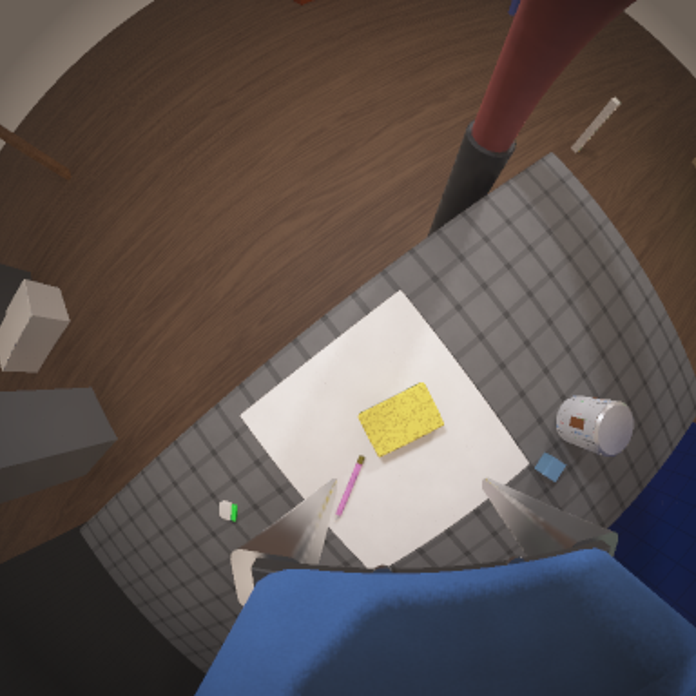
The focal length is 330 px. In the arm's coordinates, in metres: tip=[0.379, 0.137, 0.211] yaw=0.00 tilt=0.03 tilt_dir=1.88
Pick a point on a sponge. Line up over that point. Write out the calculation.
Sponge: pixel (401, 419)
Where the gripper would land: (390, 412)
Offset right in the picture ≈ 0.014 m
Offset up in the picture ≈ -0.009 m
Picture right, in the arm's axes = (cos(yaw), sin(yaw)) = (cos(0.00), sin(0.00)) = (1.000, 0.000)
Picture up, in the arm's axes = (-sin(yaw), cos(yaw)) = (0.000, 1.000)
Move = offset right × picture right + offset up × picture up = 0.014 × (1.000, 0.000) + (-0.009) × (0.000, 1.000) = (0.014, -0.009) m
Target = tip + move = (0.379, 0.137) + (0.014, -0.009) = (0.393, 0.128) m
Length of the move = √(0.014² + (-0.009)²) = 0.017 m
Lined up before moving (within 0.02 m)? 0.017 < 0.02, so yes
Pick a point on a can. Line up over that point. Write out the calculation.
Can: pixel (595, 425)
Where the gripper would land: (390, 412)
Offset right in the picture ≈ 0.258 m
Offset up in the picture ≈ -0.011 m
Picture right, in the arm's axes = (cos(yaw), sin(yaw)) = (cos(0.00), sin(0.00)) = (1.000, 0.000)
Picture up, in the arm's axes = (-sin(yaw), cos(yaw)) = (0.000, 1.000)
Move = offset right × picture right + offset up × picture up = 0.258 × (1.000, 0.000) + (-0.011) × (0.000, 1.000) = (0.258, -0.011) m
Target = tip + move = (0.379, 0.137) + (0.258, -0.011) = (0.637, 0.126) m
Length of the move = √(0.258² + (-0.011)²) = 0.258 m
Lined up before moving (within 0.02 m)? 0.258 ≥ 0.02, so no
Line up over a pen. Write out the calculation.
Pen: pixel (348, 486)
Where the gripper would land: (390, 412)
Offset right in the picture ≈ -0.054 m
Offset up in the picture ≈ -0.112 m
Picture right, in the arm's axes = (cos(yaw), sin(yaw)) = (cos(0.00), sin(0.00)) = (1.000, 0.000)
Picture up, in the arm's axes = (-sin(yaw), cos(yaw)) = (0.000, 1.000)
Move = offset right × picture right + offset up × picture up = -0.054 × (1.000, 0.000) + (-0.112) × (0.000, 1.000) = (-0.054, -0.112) m
Target = tip + move = (0.379, 0.137) + (-0.054, -0.112) = (0.325, 0.025) m
Length of the move = √((-0.054)² + (-0.112)²) = 0.124 m
Lined up before moving (within 0.02 m)? 0.124 ≥ 0.02, so no
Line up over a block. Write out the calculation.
Block: pixel (550, 466)
Where the gripper would land: (390, 412)
Offset right in the picture ≈ 0.239 m
Offset up in the picture ≈ -0.084 m
Picture right, in the arm's axes = (cos(yaw), sin(yaw)) = (cos(0.00), sin(0.00)) = (1.000, 0.000)
Picture up, in the arm's axes = (-sin(yaw), cos(yaw)) = (0.000, 1.000)
Move = offset right × picture right + offset up × picture up = 0.239 × (1.000, 0.000) + (-0.084) × (0.000, 1.000) = (0.239, -0.084) m
Target = tip + move = (0.379, 0.137) + (0.239, -0.084) = (0.618, 0.053) m
Length of the move = √(0.239² + (-0.084)²) = 0.253 m
Lined up before moving (within 0.02 m)? 0.253 ≥ 0.02, so no
